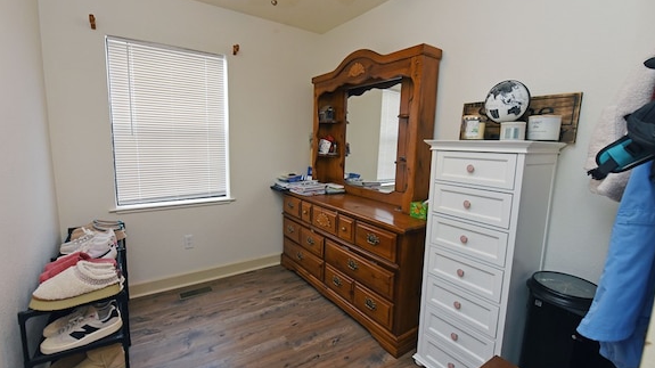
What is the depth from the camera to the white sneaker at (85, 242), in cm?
182.0
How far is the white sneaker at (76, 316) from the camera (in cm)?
141.2
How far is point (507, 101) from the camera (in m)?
1.64
